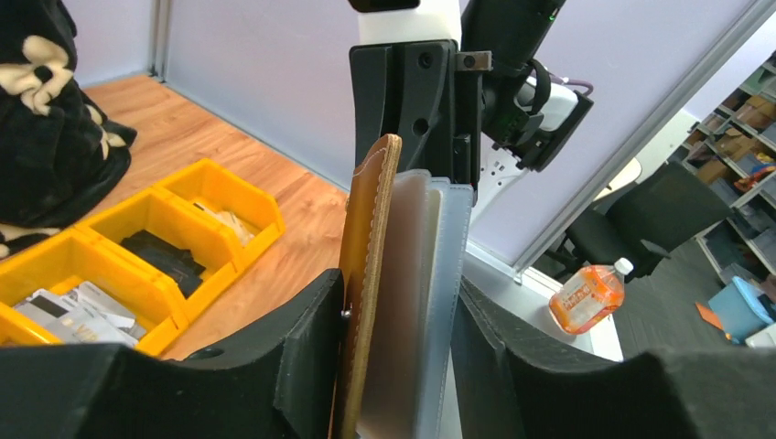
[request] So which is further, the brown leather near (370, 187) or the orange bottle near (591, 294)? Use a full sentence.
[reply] Checking the brown leather near (370, 187) against the orange bottle near (591, 294), the farther from the camera turns out to be the orange bottle.
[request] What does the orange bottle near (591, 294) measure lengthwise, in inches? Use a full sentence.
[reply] Taking its longest dimension, the orange bottle near (591, 294) measures about 7.8 in.
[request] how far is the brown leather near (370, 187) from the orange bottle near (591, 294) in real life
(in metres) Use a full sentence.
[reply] A straight line from the orange bottle near (591, 294) to the brown leather near (370, 187) would be 0.832 m long.
